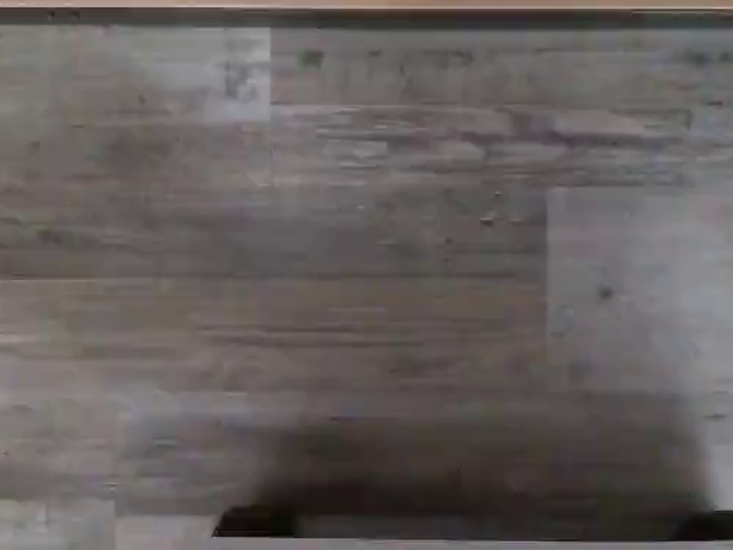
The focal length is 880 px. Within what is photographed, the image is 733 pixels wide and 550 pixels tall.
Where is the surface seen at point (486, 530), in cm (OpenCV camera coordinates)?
(10.9, 23.0, 78.6)

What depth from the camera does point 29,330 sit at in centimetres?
81.4

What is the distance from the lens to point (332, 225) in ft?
2.613

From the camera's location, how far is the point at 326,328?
0.796 metres

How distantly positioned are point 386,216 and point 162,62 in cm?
24.4

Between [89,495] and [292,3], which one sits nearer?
[292,3]

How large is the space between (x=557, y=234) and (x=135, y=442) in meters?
0.426

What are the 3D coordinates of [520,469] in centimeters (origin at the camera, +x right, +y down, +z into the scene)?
(13.9, 17.5, 78.5)

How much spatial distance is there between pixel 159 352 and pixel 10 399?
0.142 meters

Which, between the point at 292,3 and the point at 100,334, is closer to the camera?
the point at 292,3

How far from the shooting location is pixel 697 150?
777 mm

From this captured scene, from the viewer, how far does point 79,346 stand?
0.810 meters

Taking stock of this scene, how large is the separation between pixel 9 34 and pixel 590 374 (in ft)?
1.985

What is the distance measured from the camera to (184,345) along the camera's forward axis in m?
0.804

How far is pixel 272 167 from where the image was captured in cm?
80.0

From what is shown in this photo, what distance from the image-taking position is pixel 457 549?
52.1cm

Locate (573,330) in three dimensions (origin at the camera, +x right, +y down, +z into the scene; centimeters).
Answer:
(18.5, 5.0, 78.2)

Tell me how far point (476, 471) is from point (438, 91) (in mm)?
344

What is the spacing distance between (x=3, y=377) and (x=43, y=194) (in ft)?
0.555

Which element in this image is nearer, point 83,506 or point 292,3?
point 292,3

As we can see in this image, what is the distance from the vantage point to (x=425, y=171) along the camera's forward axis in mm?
792
